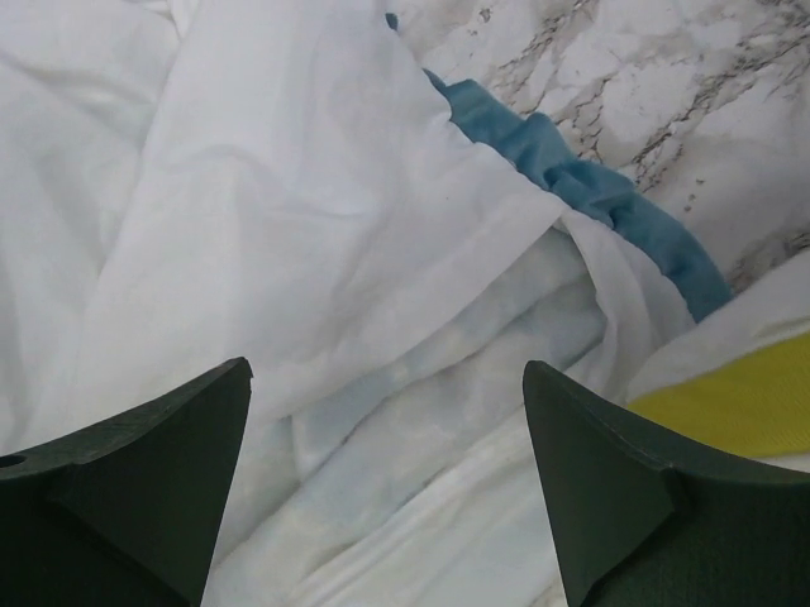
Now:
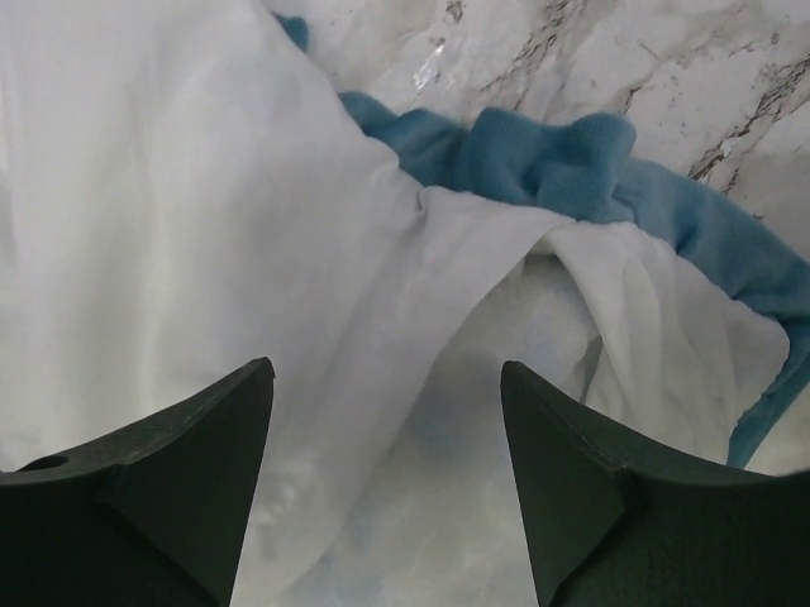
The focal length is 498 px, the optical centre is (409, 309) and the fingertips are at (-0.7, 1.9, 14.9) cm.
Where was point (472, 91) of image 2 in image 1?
[494, 67]
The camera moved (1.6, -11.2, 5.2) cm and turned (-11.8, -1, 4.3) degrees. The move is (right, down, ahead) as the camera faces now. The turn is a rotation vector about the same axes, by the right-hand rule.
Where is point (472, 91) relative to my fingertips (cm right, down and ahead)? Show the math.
Match in image 1: (494, 67)
Lens distortion: small
Without the rotation = (494, 67) rotated by (11.8, 1, -4.3) degrees = (490, -84)
Parallax in y = -84 - 91 = -175 px
Pixels from centre = -84 - 309 = -393 px
Depth = (focal length * move down - pixels from centre * move ahead) / parallax = (498 * (-11.2) - (-393) * 5.2) / (-175) = (-5577.6 - (-2043.6)) / (-175) = -3534 / (-175) = 20.2 cm
Right of the camera = (x - centre x) * depth / focal length = (472 - 409) * 20.2 / 498 = 2.6 cm
Down from the camera = (y - centre y) * depth / focal length = (91 - 309) * 20.2 / 498 = -8.8 cm
Offset = (right, down, depth) - fingertips = (2.6, -8.8, 20.2) - (-0.7, 1.9, 14.9) = (3.3, -10.7, 5.3) cm
Between the fingers? no
